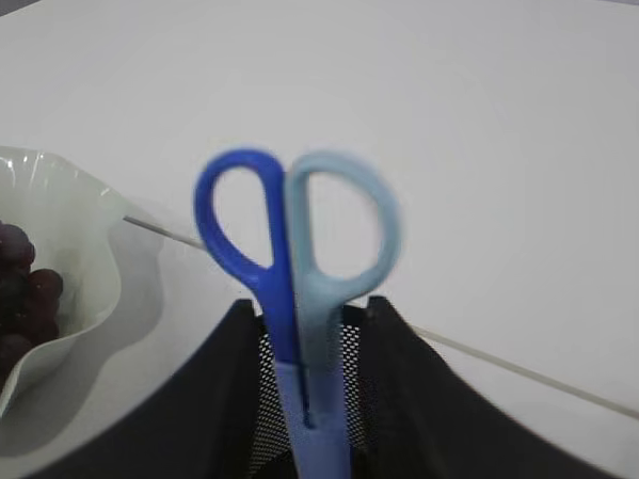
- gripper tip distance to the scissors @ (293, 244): 0.02 meters
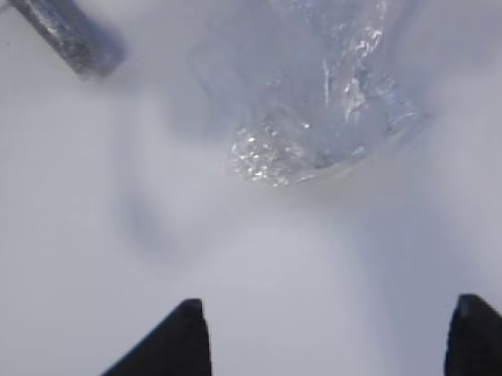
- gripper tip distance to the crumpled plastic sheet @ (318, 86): 0.11 meters
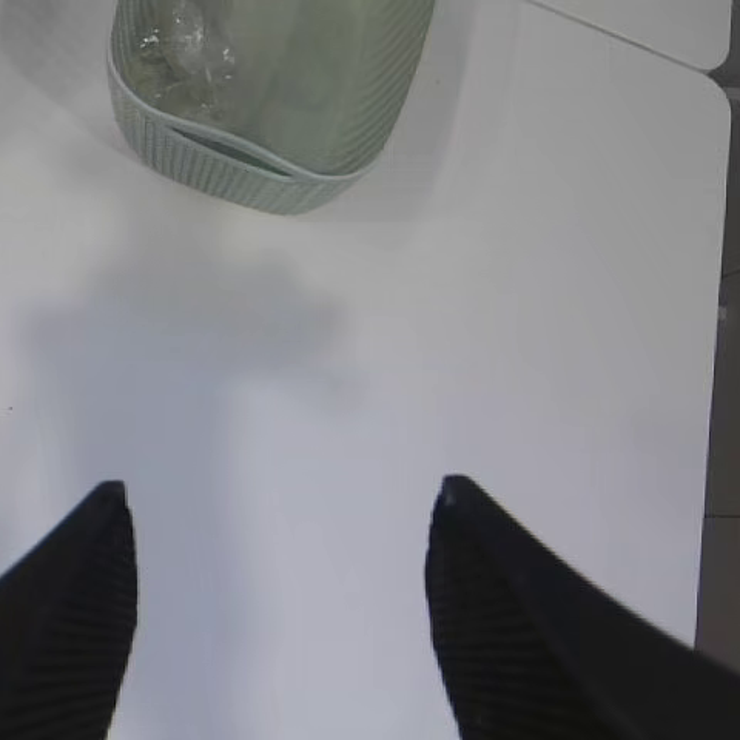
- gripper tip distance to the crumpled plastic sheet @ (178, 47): 0.36 meters
